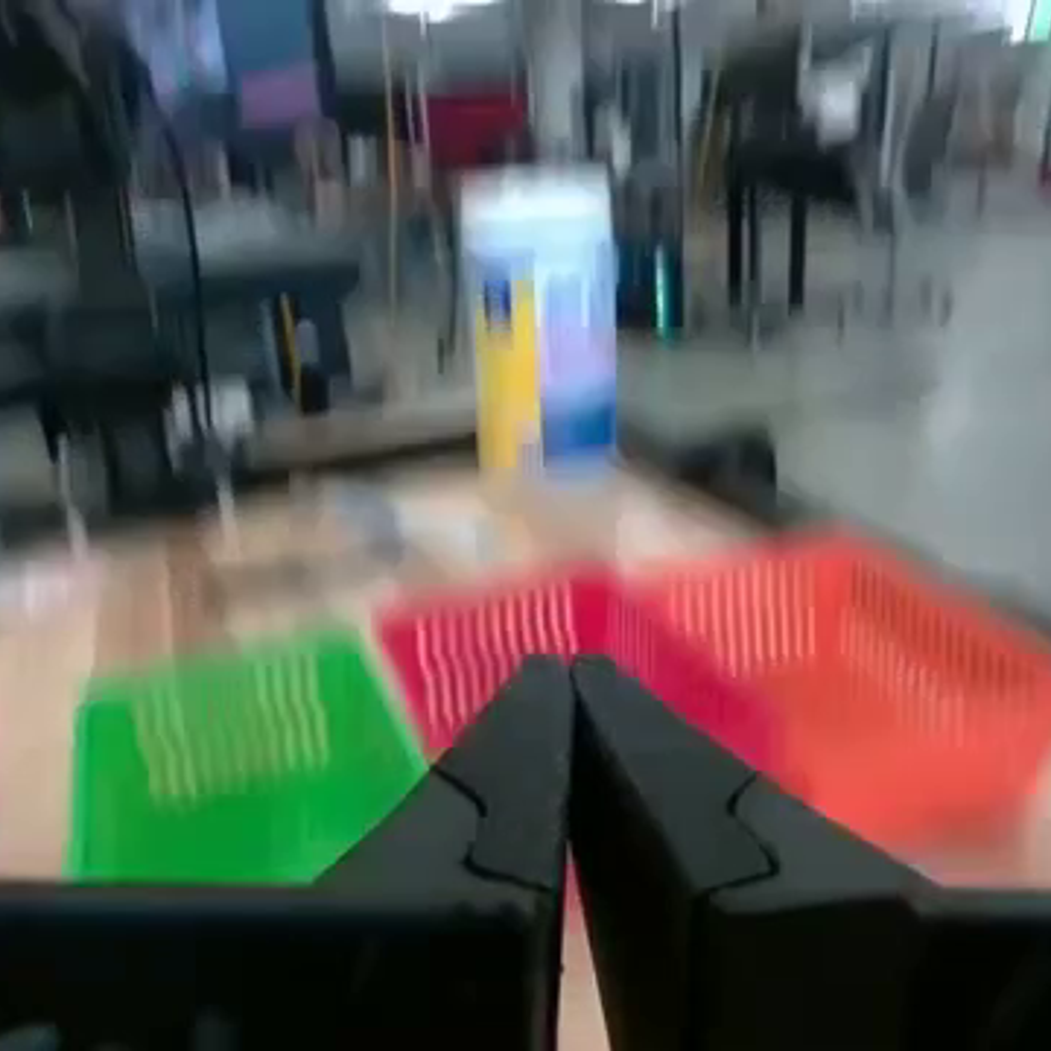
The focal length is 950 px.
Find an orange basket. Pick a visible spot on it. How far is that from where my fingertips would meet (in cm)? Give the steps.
Where the fingertips would meet: at (570, 691), depth ≈ 10.9 cm
Orange basket: at (848, 672), depth ≈ 44.2 cm
Ahead = object depth − fingertip depth = 44.2 − 10.9 = 33.3 cm
Right of the fingertips ≈ 16.2 cm
Down from the fingertips ≈ 4.9 cm
Straight-line distance = √(ahead² + right² + down²) = √(33.3² + 16.2² + 4.9²) = 37.4 cm
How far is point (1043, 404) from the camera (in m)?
3.582
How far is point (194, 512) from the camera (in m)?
0.709
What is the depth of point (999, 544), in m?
2.539
